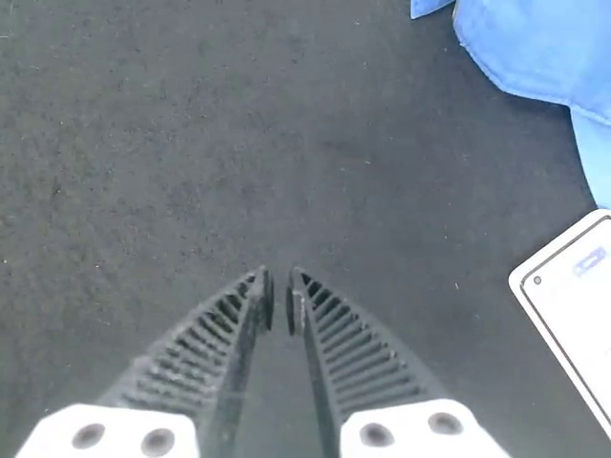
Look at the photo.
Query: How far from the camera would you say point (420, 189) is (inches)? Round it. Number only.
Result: 10
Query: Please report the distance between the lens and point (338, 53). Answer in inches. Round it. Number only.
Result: 10
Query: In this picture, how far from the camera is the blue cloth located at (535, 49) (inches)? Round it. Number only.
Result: 8
